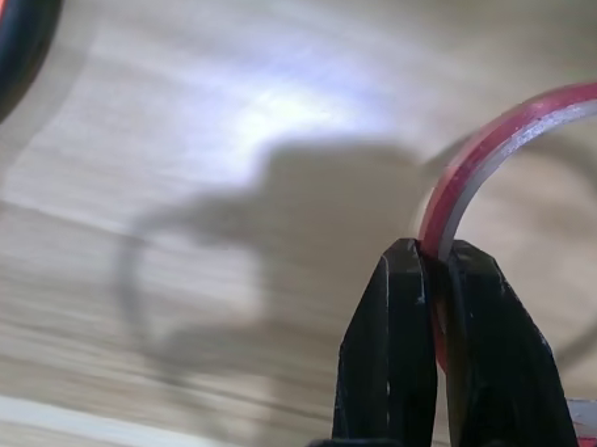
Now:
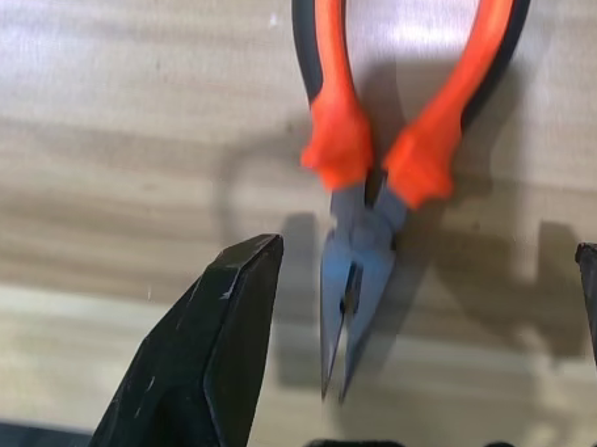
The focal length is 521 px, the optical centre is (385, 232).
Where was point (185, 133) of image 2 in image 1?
out of view
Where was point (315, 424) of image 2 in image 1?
out of view
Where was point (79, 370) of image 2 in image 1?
out of view
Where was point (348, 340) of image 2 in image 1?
out of view
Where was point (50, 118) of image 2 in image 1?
out of view
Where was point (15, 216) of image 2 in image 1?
out of view
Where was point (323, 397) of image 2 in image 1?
out of view
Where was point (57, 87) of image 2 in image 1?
out of view
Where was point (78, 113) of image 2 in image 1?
out of view
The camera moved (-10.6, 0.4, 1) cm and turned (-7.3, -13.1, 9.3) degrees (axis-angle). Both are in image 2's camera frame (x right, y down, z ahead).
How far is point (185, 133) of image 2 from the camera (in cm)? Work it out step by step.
Match in image 1: out of view, so can't triangulate
Depth ~ 16.9 cm
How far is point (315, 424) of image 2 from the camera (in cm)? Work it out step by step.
Match in image 1: out of view, so can't triangulate
Depth ~ 18.9 cm
